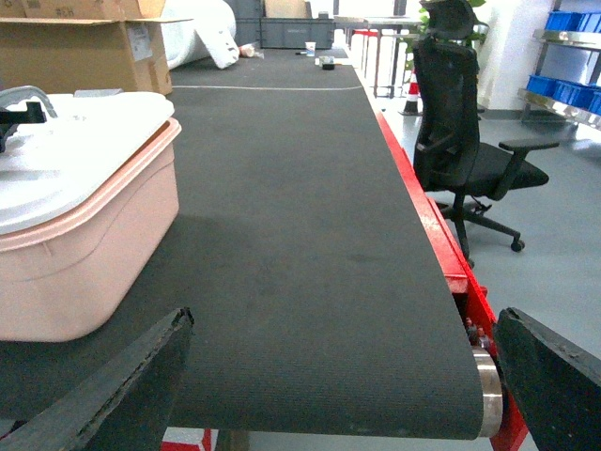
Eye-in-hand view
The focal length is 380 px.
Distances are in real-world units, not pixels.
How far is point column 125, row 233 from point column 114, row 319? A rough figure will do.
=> ~9 cm
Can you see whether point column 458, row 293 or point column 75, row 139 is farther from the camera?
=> point column 458, row 293
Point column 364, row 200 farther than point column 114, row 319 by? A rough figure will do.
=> ~25 cm
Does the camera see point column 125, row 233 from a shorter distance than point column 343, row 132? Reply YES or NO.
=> YES
